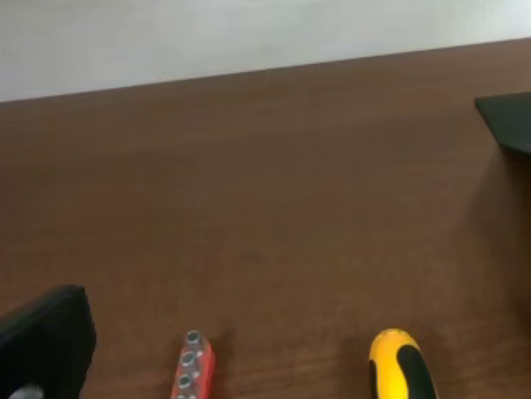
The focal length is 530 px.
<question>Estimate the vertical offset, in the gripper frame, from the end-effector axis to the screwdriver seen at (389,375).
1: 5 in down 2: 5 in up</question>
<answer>1</answer>
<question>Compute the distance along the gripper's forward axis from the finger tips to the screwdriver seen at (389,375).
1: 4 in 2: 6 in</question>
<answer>1</answer>
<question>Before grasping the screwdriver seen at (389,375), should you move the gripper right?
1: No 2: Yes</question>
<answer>2</answer>
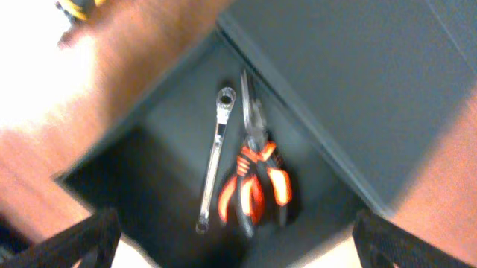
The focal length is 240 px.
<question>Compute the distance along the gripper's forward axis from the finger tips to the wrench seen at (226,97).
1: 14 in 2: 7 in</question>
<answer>2</answer>
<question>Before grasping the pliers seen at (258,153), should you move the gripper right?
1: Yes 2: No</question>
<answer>1</answer>
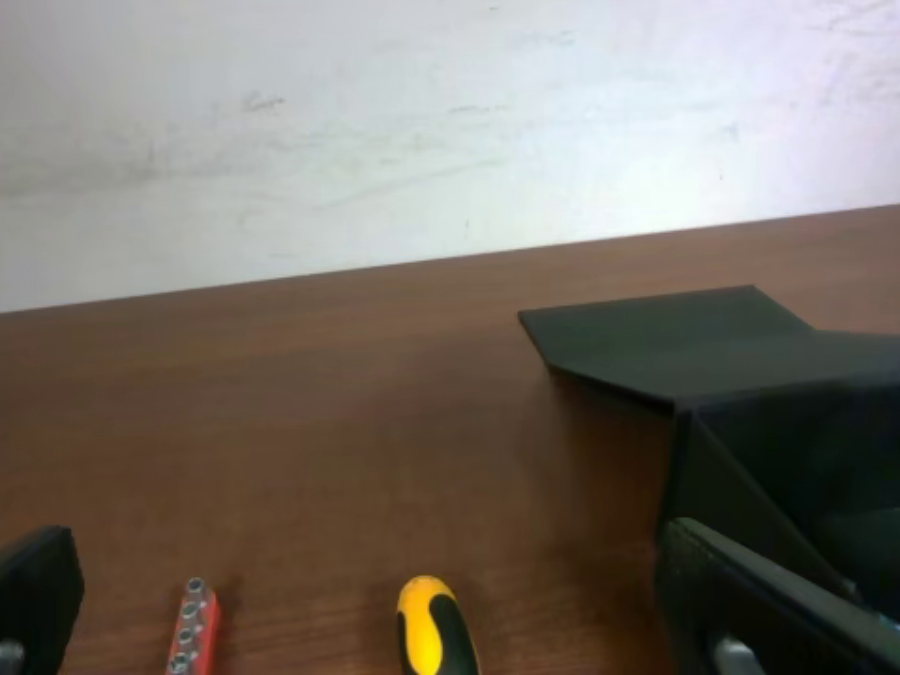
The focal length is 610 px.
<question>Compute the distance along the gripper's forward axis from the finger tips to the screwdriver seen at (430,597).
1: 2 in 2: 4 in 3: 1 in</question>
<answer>2</answer>
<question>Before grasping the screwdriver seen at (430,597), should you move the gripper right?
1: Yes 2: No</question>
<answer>1</answer>
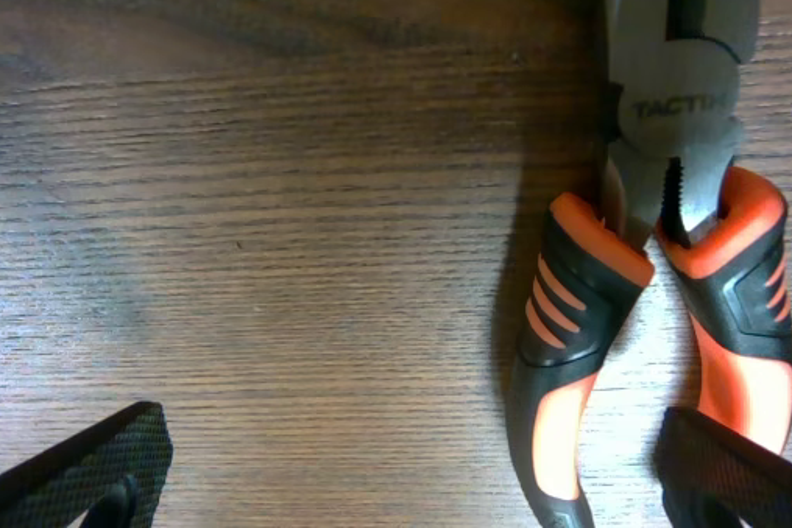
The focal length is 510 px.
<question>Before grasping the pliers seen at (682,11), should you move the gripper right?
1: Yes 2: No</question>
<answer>1</answer>
